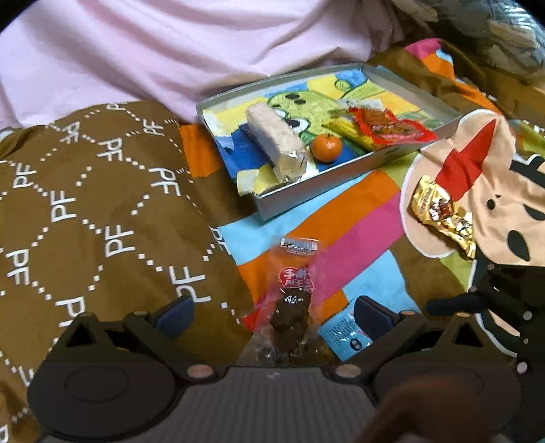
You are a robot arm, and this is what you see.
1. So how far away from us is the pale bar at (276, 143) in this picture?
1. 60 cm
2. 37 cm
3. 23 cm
3.
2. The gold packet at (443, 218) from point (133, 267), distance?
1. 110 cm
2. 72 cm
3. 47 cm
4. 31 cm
4.
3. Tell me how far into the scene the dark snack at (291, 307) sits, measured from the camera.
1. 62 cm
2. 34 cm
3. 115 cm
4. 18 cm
4.
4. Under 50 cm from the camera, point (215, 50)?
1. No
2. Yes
2.
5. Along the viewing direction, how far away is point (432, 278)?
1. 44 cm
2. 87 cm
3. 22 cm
3.
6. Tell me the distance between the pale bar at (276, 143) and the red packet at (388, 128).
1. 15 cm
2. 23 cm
1.
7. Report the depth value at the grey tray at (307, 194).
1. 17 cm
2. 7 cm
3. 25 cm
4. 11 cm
3.
